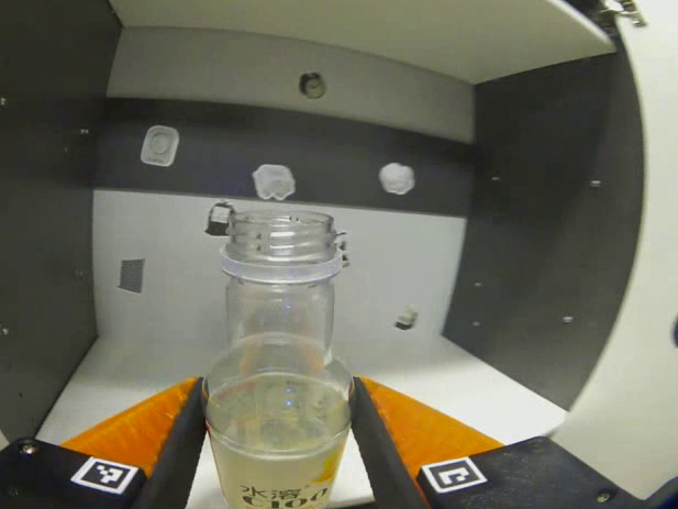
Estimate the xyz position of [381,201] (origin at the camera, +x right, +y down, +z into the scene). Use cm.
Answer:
(5.3, -7.1, 41.6)

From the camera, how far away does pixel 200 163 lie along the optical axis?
0.339 metres

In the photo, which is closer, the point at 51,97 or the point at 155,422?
the point at 155,422

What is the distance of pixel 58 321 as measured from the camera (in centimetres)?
22.7

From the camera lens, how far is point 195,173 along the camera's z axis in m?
0.340

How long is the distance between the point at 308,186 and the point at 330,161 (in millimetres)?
42

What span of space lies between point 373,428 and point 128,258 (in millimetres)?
338

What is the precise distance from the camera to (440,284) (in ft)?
1.557

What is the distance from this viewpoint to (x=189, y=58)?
0.307 meters

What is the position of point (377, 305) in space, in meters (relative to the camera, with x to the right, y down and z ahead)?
(0.051, 0.074, 0.448)

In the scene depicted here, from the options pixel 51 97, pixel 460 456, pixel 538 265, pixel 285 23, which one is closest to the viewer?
pixel 460 456

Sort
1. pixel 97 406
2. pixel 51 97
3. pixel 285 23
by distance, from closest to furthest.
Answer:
pixel 51 97, pixel 97 406, pixel 285 23

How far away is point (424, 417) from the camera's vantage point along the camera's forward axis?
0.376 feet

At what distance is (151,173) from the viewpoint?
1.062 feet

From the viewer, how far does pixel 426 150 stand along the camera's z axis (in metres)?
0.422

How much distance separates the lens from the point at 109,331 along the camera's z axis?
0.343 m

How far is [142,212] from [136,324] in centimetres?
15.0

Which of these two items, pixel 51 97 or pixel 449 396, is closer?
pixel 51 97

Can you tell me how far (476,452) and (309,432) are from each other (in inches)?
2.27

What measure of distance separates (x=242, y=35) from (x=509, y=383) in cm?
55.5

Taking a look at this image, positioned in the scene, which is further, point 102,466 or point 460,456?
point 460,456

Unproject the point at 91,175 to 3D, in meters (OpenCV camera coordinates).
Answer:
(-0.256, -0.092, 0.292)
